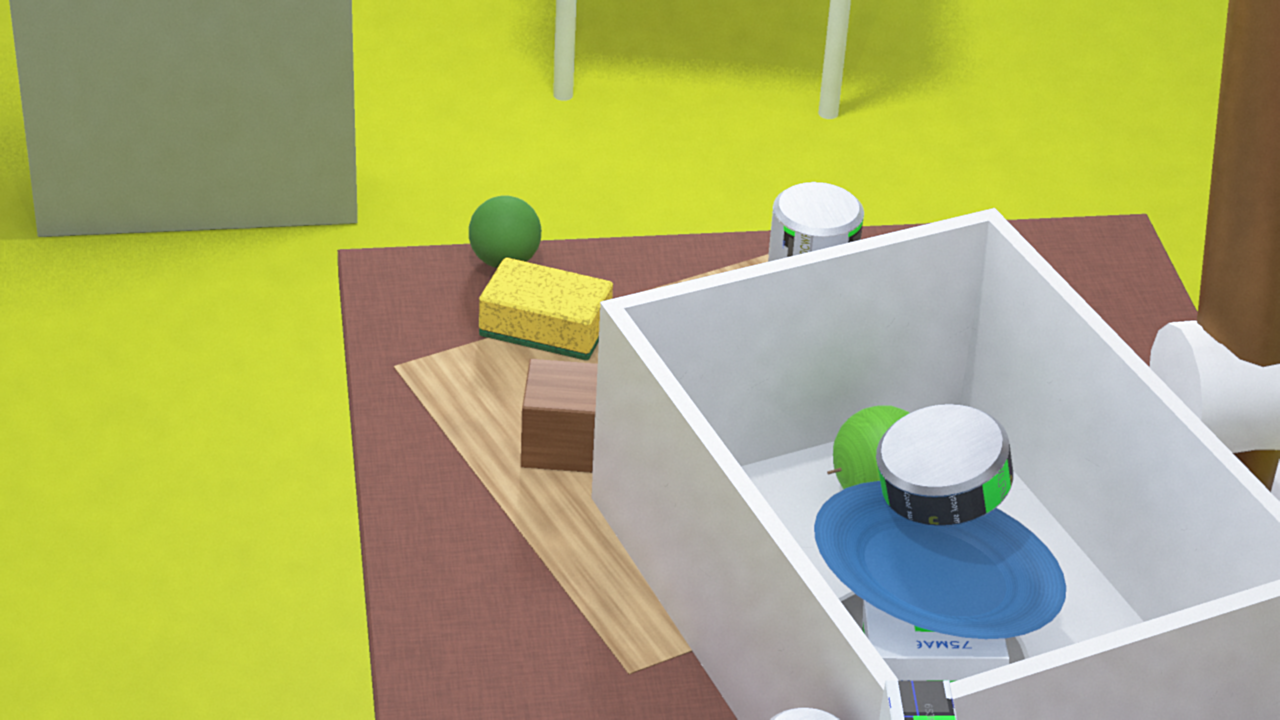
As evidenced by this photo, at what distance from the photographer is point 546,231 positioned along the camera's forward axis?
3.364 m

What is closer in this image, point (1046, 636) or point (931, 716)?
point (931, 716)

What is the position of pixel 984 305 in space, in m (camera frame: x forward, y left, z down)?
(1.784, -0.242, -0.038)

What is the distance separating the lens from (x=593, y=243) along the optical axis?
200.2 centimetres

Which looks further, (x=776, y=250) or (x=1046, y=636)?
(x=776, y=250)

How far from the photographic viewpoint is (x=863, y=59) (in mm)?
3748

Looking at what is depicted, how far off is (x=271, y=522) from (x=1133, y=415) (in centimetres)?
146.0

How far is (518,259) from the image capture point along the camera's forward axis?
1944 millimetres

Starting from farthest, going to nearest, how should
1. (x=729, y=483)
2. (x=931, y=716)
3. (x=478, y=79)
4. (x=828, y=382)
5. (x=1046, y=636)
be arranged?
(x=478, y=79) > (x=828, y=382) > (x=1046, y=636) > (x=729, y=483) > (x=931, y=716)

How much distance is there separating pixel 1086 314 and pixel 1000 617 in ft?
0.761

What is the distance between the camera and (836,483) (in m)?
1.780

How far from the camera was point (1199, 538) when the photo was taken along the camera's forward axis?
159.9cm

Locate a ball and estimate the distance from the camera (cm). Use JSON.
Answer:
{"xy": [504, 230], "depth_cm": 193.1}

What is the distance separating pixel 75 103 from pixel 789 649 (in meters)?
1.925

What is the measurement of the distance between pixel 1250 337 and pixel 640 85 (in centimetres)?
207.9

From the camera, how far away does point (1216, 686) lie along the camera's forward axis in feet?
4.895

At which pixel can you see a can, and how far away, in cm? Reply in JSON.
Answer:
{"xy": [945, 465], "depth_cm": 160.0}

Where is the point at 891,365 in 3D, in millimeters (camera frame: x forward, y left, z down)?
(1796, -178, 4)

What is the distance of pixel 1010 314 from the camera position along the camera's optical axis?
1754mm
